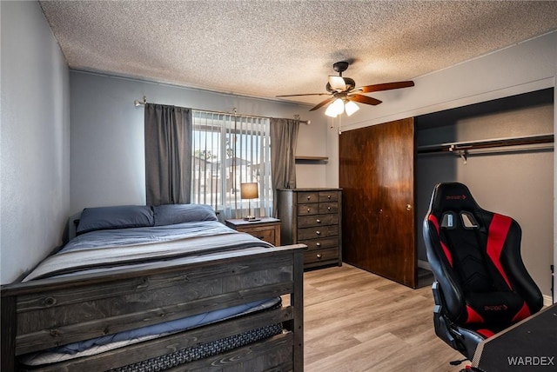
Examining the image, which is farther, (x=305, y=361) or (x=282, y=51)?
(x=282, y=51)

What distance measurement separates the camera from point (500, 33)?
7.62 feet

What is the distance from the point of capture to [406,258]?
10.7 feet

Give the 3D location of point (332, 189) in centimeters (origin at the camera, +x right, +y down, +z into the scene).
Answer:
(81, 6, 401)

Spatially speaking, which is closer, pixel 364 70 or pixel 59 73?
pixel 59 73

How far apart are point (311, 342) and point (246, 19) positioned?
261 centimetres

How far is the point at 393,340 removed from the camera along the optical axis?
85.2 inches

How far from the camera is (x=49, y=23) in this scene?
217 centimetres

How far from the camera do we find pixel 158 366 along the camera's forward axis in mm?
1294

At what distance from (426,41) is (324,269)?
9.93 ft

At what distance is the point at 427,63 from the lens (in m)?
2.92

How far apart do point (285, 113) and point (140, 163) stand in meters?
2.31

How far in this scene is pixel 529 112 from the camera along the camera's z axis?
9.56ft

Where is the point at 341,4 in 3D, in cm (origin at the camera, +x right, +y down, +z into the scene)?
(45, -130, 194)

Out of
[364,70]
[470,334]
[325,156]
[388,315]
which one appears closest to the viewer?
[470,334]

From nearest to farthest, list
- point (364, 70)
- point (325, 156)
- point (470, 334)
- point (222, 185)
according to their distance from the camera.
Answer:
point (470, 334)
point (364, 70)
point (222, 185)
point (325, 156)

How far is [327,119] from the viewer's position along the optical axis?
188 inches

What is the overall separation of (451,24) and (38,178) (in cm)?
335

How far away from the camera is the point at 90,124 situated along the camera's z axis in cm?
317

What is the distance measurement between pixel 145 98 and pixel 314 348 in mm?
3371

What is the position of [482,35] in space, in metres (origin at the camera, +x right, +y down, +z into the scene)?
(1.77, -1.31, 2.35)

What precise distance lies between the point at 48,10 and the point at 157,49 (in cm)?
82

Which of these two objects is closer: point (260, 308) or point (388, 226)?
point (260, 308)
